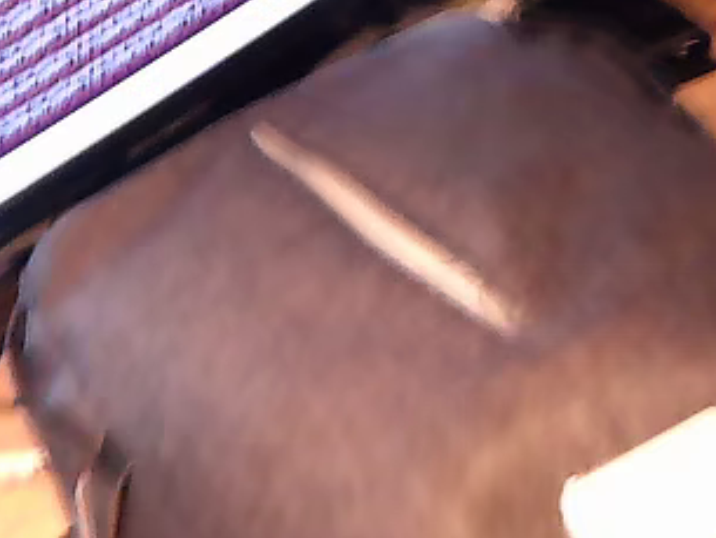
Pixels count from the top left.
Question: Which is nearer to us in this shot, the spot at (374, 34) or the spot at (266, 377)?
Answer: spot at (266, 377)

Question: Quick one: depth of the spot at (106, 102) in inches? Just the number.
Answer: 23.0

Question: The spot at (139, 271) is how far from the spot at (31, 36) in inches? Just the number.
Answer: 7.7

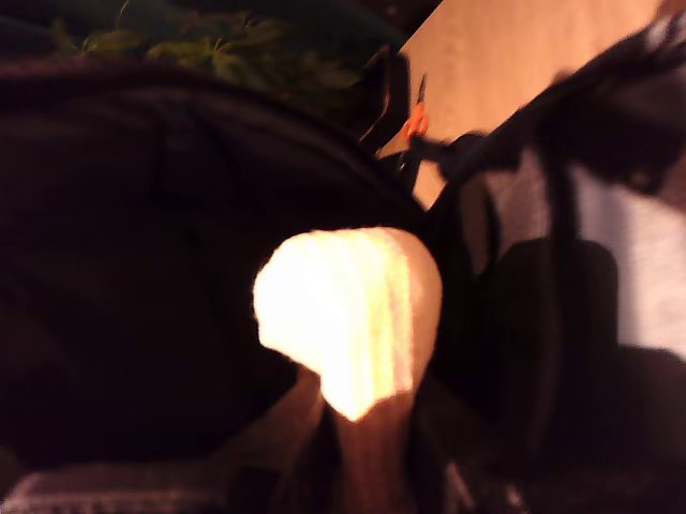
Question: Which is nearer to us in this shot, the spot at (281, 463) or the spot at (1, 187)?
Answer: spot at (281, 463)

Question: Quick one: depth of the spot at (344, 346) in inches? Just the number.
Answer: 4.2

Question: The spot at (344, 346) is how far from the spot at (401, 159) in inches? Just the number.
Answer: 24.2

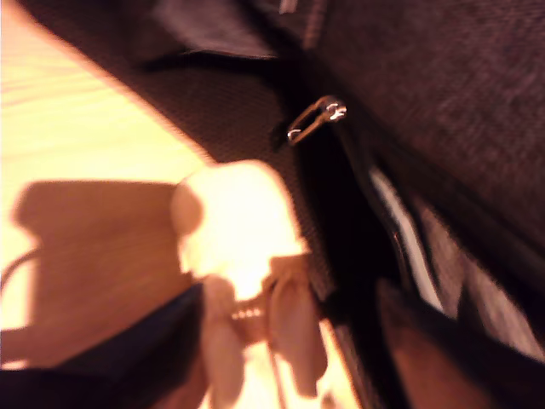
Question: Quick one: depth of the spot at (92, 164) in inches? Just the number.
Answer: 8.8

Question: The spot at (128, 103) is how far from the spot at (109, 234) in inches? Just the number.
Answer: 3.3

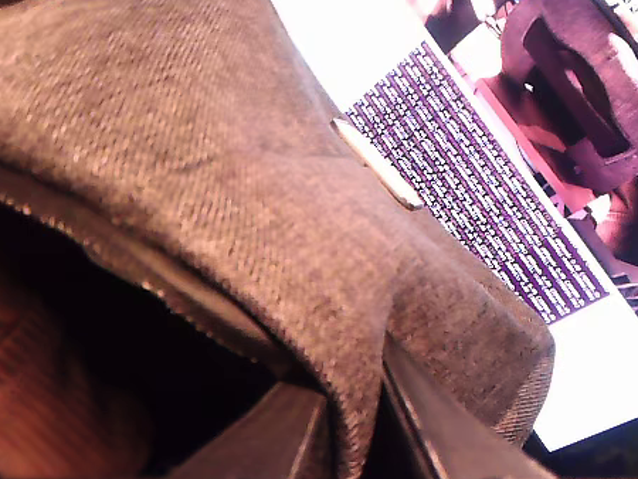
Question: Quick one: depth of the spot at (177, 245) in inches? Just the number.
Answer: 4.1

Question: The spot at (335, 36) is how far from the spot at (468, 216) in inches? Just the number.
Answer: 8.5

